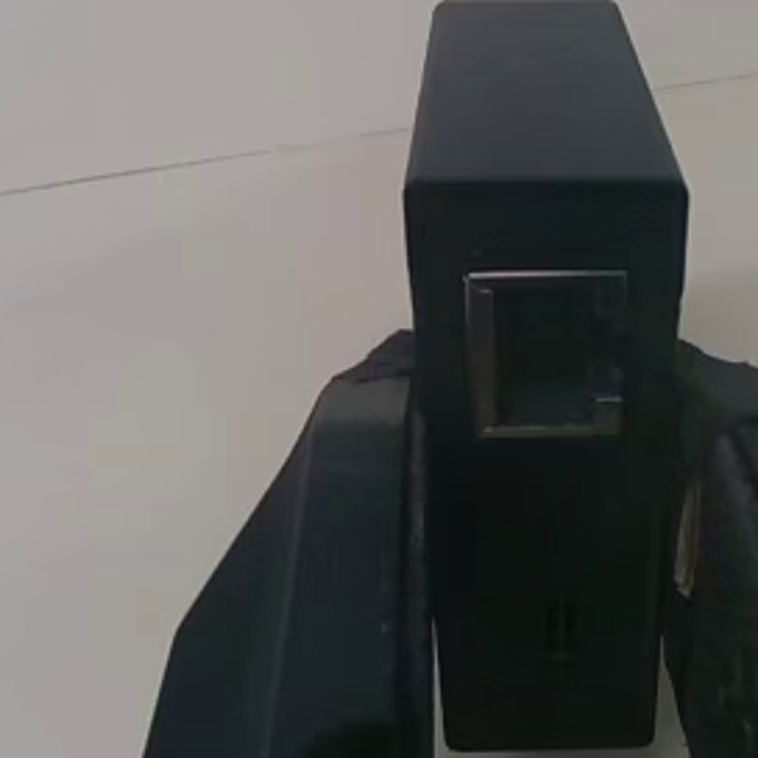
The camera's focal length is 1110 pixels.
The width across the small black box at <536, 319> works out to 1.9 cm.
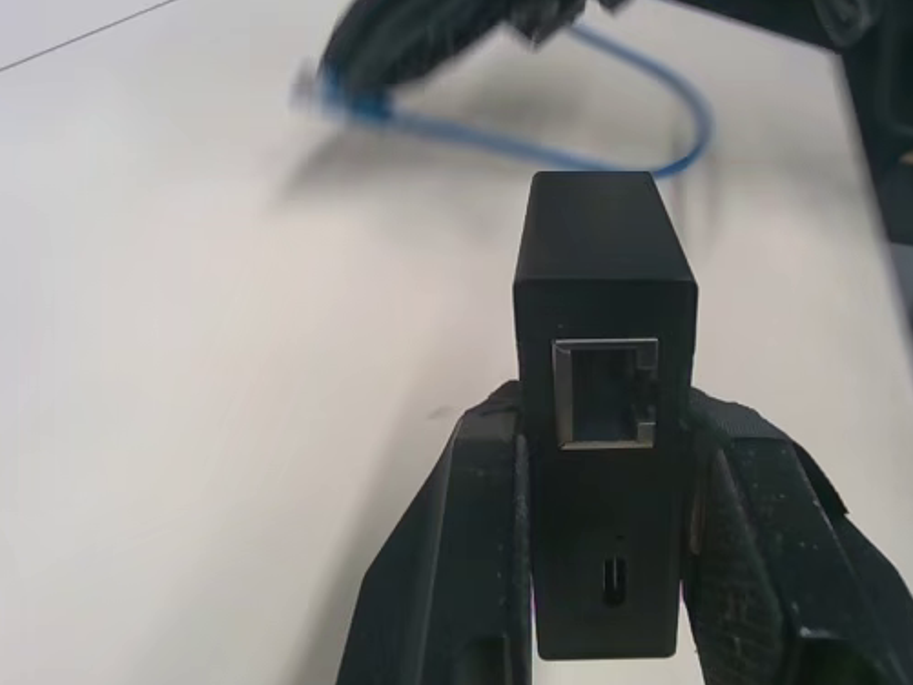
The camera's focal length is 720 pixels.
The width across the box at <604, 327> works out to 1.8 cm.
